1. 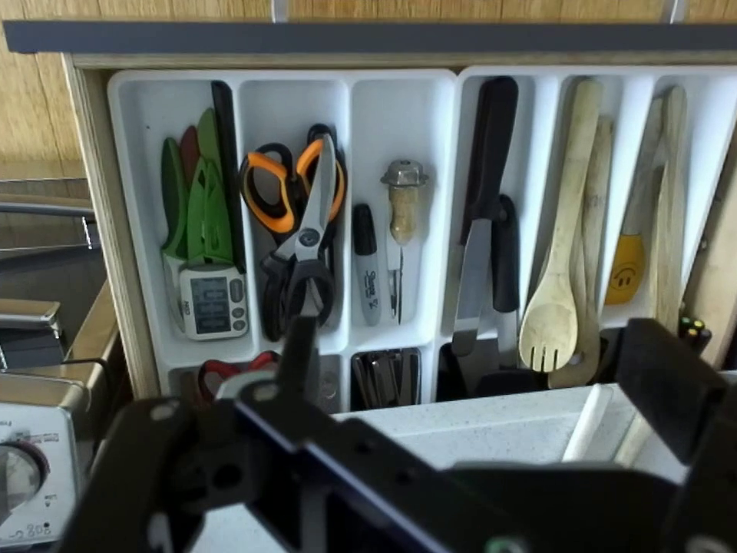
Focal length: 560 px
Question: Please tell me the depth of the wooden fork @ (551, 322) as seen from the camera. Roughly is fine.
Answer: approximately 598 millimetres

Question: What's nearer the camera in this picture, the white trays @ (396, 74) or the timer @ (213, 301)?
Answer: the white trays

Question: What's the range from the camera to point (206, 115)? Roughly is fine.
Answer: approximately 491 millimetres

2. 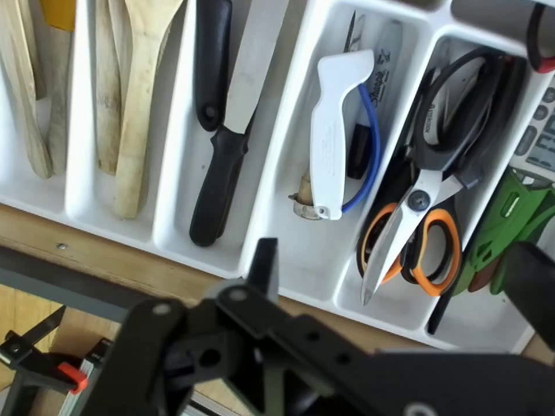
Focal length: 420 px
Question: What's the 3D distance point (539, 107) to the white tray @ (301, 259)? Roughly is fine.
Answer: approximately 256 millimetres

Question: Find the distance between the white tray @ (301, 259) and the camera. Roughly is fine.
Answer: approximately 437 millimetres

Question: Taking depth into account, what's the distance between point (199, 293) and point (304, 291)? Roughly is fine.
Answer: approximately 103 millimetres

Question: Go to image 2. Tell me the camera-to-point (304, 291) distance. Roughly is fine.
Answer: approximately 426 millimetres

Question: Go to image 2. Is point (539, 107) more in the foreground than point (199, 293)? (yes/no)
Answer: yes

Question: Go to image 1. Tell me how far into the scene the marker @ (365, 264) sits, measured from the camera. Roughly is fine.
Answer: approximately 575 millimetres

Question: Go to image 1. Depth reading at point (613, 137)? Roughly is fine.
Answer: approximately 560 millimetres

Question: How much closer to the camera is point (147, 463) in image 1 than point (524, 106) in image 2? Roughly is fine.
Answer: 230 millimetres

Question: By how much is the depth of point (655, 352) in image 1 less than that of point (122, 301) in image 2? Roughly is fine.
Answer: 249 millimetres

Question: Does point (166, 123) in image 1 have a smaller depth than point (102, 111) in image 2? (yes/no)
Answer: no

